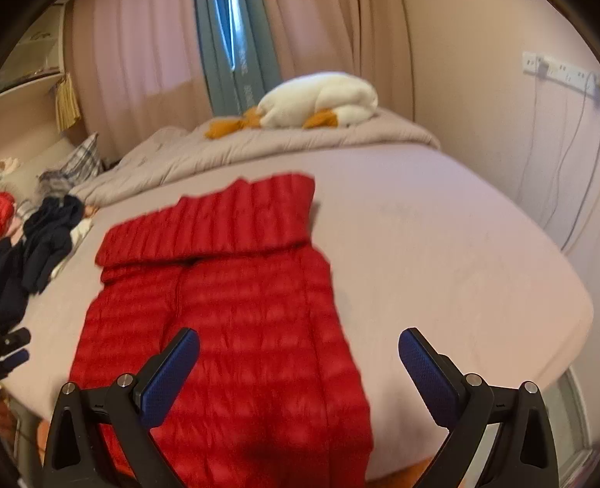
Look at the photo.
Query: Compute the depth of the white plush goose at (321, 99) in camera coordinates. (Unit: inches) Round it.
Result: 29 in
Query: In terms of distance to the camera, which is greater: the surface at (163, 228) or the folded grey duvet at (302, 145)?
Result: the folded grey duvet at (302, 145)
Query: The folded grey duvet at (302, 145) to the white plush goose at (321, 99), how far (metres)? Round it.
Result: 0.20 m
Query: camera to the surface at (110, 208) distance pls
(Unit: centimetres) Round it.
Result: 74 cm
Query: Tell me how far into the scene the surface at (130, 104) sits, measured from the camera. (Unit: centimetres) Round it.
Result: 110 cm
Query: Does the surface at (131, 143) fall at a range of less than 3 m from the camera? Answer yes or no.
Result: yes
